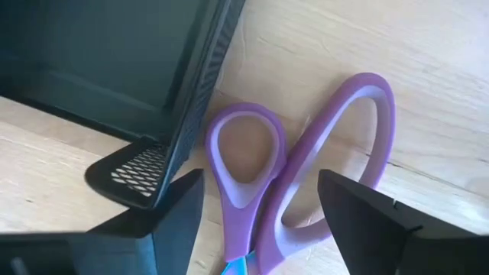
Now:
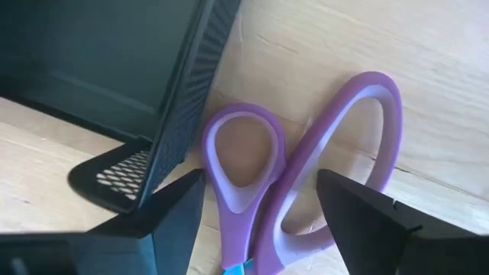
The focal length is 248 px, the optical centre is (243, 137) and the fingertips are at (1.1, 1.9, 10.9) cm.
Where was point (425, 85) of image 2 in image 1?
[416, 86]
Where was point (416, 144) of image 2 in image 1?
[408, 141]
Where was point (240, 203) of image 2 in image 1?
[242, 199]
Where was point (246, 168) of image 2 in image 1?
[248, 165]
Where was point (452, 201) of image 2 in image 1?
[440, 193]
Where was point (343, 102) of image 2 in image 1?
[340, 102]
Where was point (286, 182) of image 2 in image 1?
[287, 178]
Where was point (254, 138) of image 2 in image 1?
[255, 136]
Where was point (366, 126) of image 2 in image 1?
[361, 124]
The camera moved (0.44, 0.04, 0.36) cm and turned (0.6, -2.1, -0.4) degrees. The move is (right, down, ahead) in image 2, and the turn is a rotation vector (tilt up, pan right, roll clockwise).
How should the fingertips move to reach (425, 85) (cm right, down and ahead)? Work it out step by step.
Same point in image 1: (416, 86)
Lens distortion: small
Corrected for the turn = (416, 86) rotated by (-0.6, 2.1, 0.4) degrees = (430, 89)
Disparity in x = 430 - 425 = 5 px, too small to triangulate
Depth: about 9.1 cm
Right of the camera = (x - centre x) * depth / focal length = (425 - 243) * 9.1 / 248 = 6.7 cm
Down from the camera = (y - centre y) * depth / focal length = (85 - 137) * 9.1 / 248 = -1.9 cm
Offset = (right, down, depth) - fingertips = (6.7, -1.9, 9.1) - (1.1, 1.9, 10.9) = (5.6, -3.8, -1.8) cm
Is that point where the fingertips would close? no
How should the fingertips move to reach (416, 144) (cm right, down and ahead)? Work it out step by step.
Same point in image 1: (408, 141)
Lens distortion: small
Corrected for the turn = (408, 141) rotated by (-0.6, 2.1, 0.4) degrees = (421, 145)
Disparity in x = 421 - 416 = 5 px, too small to triangulate
Depth: about 9.6 cm
Right of the camera = (x - centre x) * depth / focal length = (416 - 243) * 9.6 / 248 = 6.7 cm
Down from the camera = (y - centre y) * depth / focal length = (144 - 137) * 9.6 / 248 = 0.3 cm
Offset = (right, down, depth) - fingertips = (6.7, 0.3, 9.6) - (1.1, 1.9, 10.9) = (5.6, -1.6, -1.3) cm
Is that point where the fingertips would close? no
